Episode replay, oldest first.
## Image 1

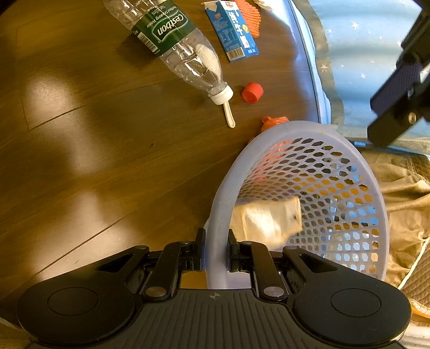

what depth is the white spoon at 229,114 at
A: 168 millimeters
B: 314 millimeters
B
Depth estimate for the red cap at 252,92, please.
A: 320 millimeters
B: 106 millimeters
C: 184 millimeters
A
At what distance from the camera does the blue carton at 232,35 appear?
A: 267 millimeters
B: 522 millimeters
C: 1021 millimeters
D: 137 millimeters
A
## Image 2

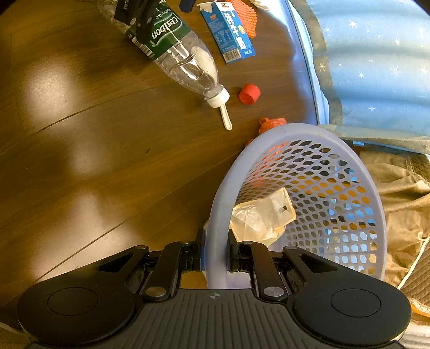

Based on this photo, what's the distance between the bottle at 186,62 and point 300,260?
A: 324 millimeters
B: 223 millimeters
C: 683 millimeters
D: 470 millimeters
B
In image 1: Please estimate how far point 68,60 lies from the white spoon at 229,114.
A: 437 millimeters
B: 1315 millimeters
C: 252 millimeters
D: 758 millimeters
C
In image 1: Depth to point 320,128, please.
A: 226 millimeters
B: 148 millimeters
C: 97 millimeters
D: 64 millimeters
B
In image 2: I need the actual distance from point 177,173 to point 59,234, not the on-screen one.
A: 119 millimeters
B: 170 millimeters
B
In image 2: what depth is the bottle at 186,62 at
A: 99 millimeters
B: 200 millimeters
B
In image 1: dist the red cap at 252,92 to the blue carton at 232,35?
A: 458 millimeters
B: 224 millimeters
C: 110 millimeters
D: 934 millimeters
C
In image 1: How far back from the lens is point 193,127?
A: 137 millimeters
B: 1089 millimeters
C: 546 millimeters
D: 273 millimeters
D
